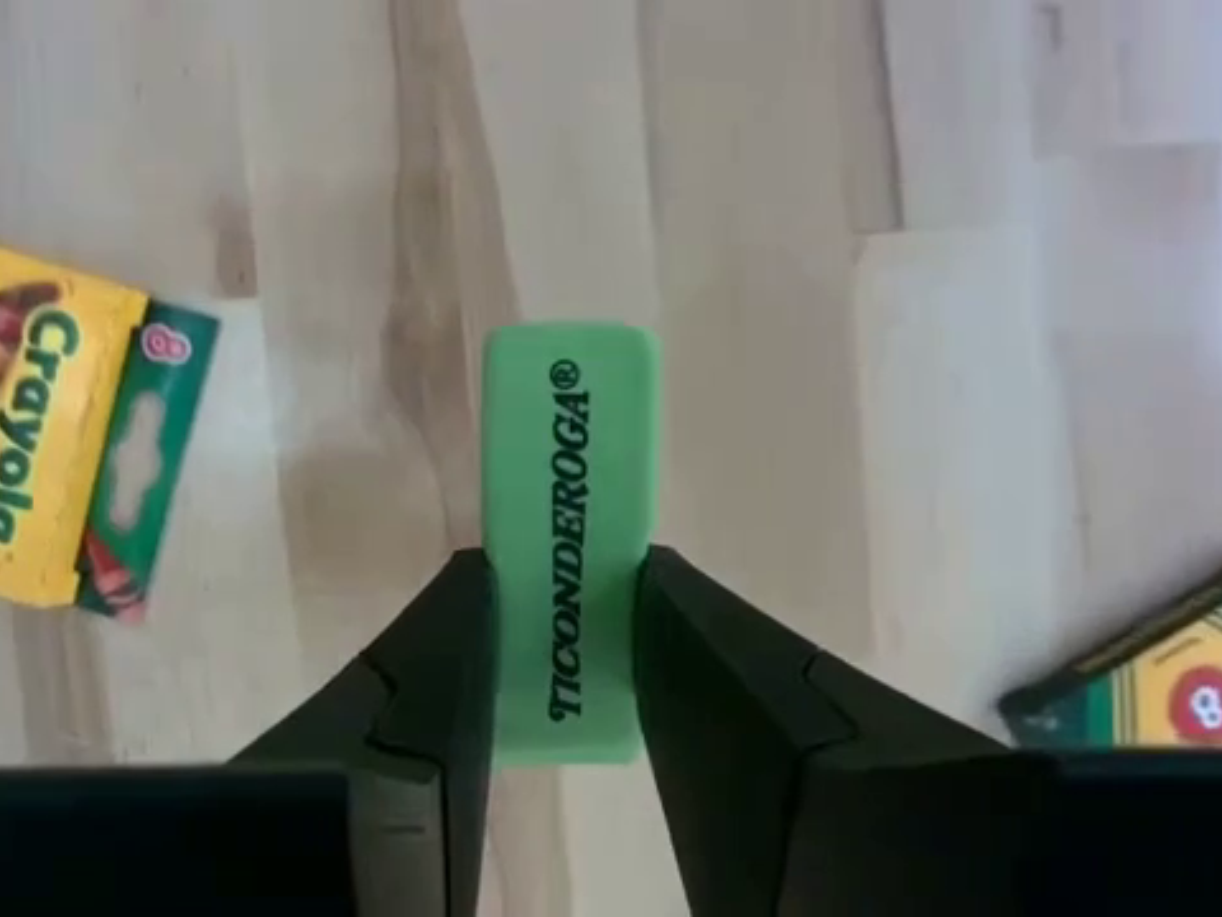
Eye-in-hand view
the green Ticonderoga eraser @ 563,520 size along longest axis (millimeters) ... 54
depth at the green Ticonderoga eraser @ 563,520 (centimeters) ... 9.9
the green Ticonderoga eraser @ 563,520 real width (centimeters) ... 1.9
